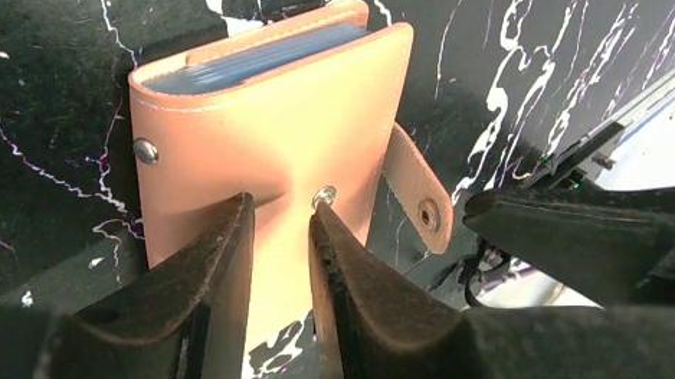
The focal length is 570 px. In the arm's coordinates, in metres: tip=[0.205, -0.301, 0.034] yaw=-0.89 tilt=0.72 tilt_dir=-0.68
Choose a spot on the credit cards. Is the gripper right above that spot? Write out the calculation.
Credit cards: at (245, 64)
Spot straight below the gripper: (270, 202)
Gap right in the image ~ -0.001 m
Gap up in the image ~ 0.040 m
Image right, in the arm's axes = (cos(yaw), sin(yaw)) = (cos(-0.89), sin(-0.89)) = (0.629, -0.777)
Image up, in the arm's axes = (-sin(yaw), cos(yaw)) = (0.777, 0.629)
Move = gap right * image right + gap up * image up = -0.001 * (0.629, -0.777) + 0.040 * (0.777, 0.629) = (0.030, 0.026) m
Goal = tip + move = (0.205, -0.301) + (0.030, 0.026) = (0.235, -0.275) m
Distance to move = sqrt(0.030**2 + 0.026**2) = 0.040 m
Lined up (within 0.02 m)? 0.040 >= 0.02, so no
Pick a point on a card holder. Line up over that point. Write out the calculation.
Card holder: at (268, 127)
Spot straight below the gripper: (270, 202)
Gap right in the image ~ -0.001 m
Gap up in the image ~ 0.028 m
Image right, in the arm's axes = (cos(yaw), sin(yaw)) = (cos(-0.89), sin(-0.89)) = (0.629, -0.777)
Image up, in the arm's axes = (-sin(yaw), cos(yaw)) = (0.777, 0.629)
Move = gap right * image right + gap up * image up = -0.001 * (0.629, -0.777) + 0.028 * (0.777, 0.629) = (0.021, 0.018) m
Goal = tip + move = (0.205, -0.301) + (0.021, 0.018) = (0.226, -0.283) m
Distance to move = sqrt(0.021**2 + 0.018**2) = 0.028 m
Lined up before the move (within 0.02 m)? 0.028 >= 0.02, so no
